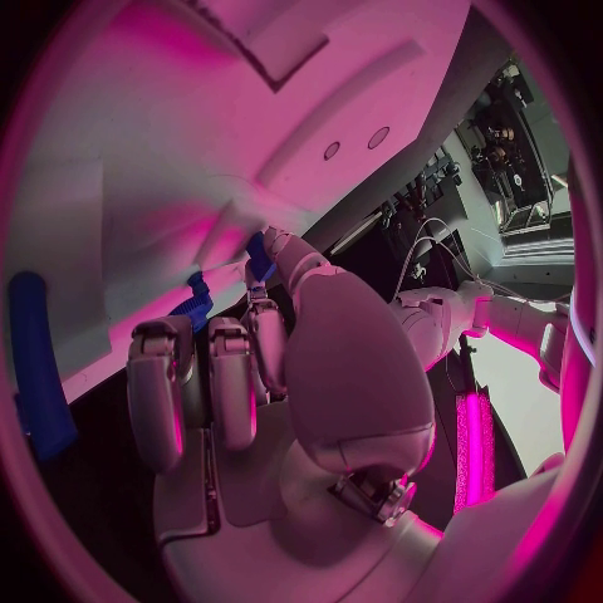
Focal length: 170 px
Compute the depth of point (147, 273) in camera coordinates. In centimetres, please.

7.5 centimetres

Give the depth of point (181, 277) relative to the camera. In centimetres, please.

11.0 centimetres

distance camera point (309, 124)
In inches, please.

2.6 inches

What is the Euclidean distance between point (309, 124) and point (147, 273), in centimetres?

10.8 centimetres

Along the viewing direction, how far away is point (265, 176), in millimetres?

82 millimetres

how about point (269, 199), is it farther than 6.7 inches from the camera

no

